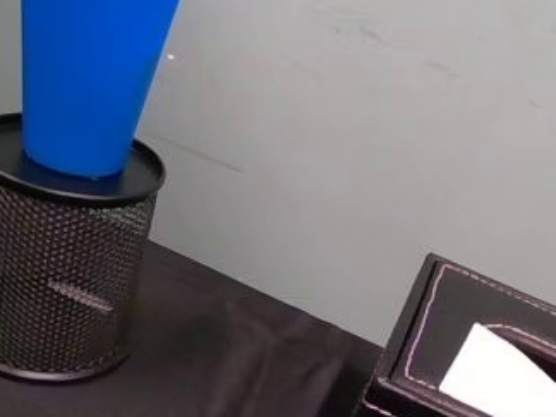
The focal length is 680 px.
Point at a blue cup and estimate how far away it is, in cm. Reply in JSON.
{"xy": [96, 11], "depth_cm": 24.4}
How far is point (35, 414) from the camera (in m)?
0.293
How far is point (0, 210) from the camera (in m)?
0.270
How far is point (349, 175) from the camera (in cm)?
70.5
